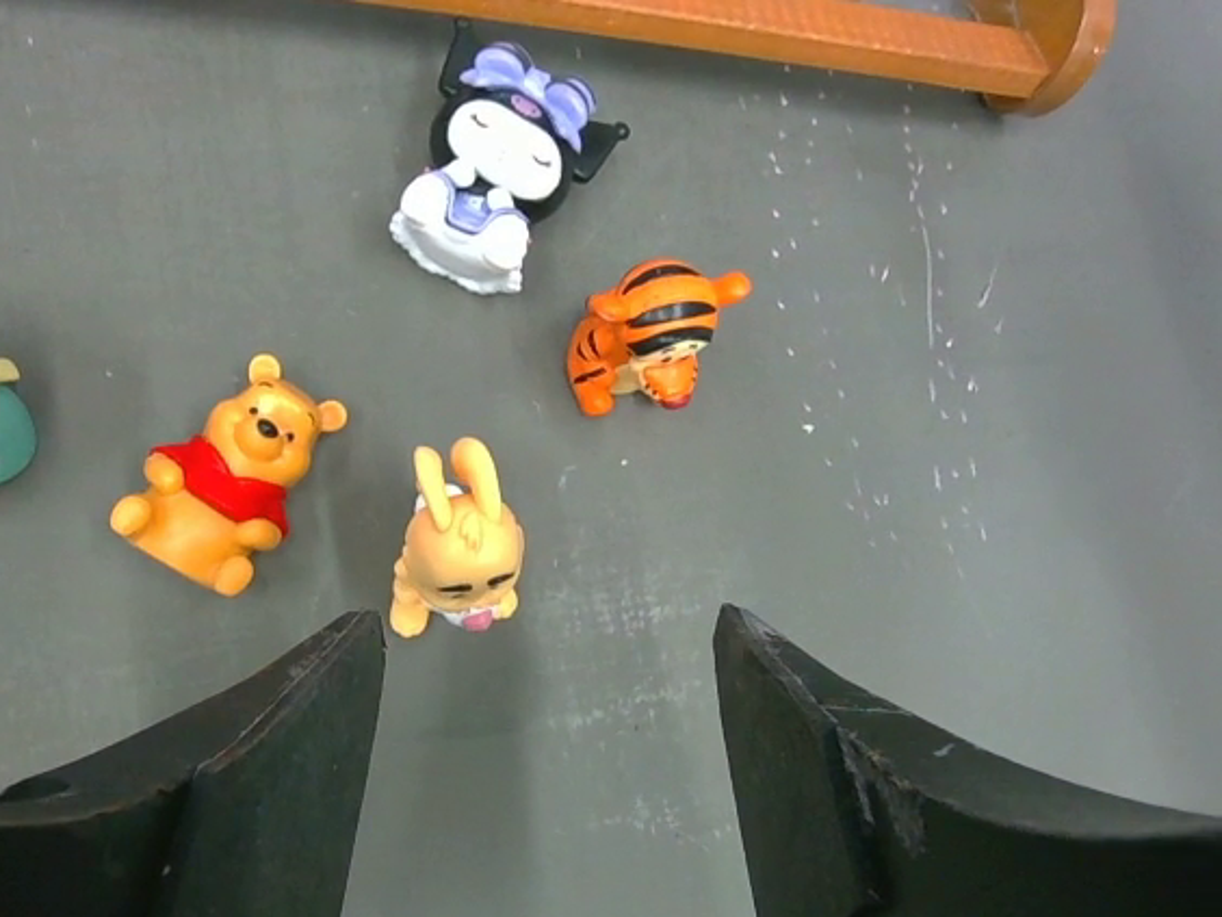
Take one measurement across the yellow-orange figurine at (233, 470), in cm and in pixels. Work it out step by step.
Real size ~ 4.5 cm
Endpoints: (170, 566), (291, 384)
Size in pixels = sqrt((291 - 170)**2 + (566 - 384)**2) = 219 px
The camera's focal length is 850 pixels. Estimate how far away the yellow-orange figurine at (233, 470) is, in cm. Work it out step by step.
Distance from the camera = focal length * real size / size in pixels = 850 * 4.5 / 219 = 17.5 cm
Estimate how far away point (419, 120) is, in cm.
22.4
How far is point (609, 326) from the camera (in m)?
0.189
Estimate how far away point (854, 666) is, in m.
0.223
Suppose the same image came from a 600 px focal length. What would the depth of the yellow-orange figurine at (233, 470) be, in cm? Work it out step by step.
Distance from the camera = focal length * real size / size in pixels = 600 * 4.5 / 219 = 12.3 cm
